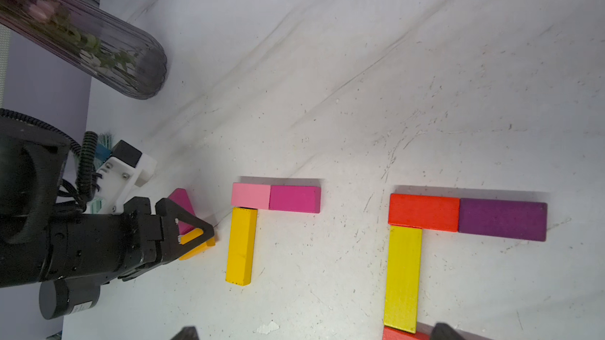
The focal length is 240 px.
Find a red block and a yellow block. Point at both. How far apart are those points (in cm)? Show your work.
Red block: at (424, 212), depth ≈ 22.6 cm
Yellow block: at (402, 279), depth ≈ 22.9 cm
Difference in the image plane ≈ 6.2 cm
Depth difference = 22.9 - 22.6 = 0.3 cm
Total distance = √(difference in the image plane² + depth difference²) = √(6.2² + 0.3²) = 6.2 cm
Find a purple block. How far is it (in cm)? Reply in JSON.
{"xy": [502, 220], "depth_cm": 20.2}
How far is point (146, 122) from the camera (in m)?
0.43
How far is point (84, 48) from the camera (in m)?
0.34
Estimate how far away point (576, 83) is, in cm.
20.0
